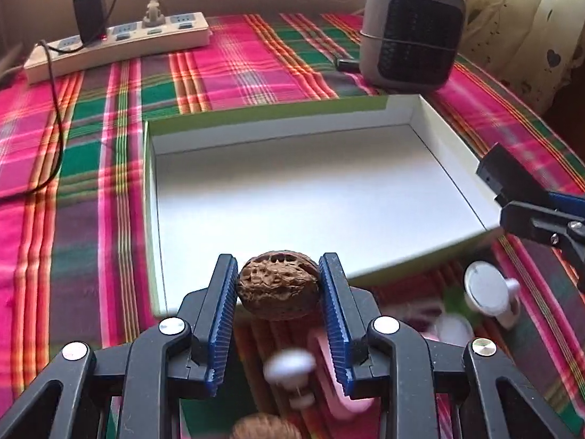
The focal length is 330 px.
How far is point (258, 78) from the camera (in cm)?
33.9
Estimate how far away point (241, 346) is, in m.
0.157
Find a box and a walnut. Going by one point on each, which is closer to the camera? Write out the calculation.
Box: at (372, 181), depth ≈ 24.4 cm
Walnut: at (277, 284), depth ≈ 10.0 cm
Depths: 10.0 < 24.4
Closer to the camera: walnut
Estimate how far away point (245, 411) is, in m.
0.133
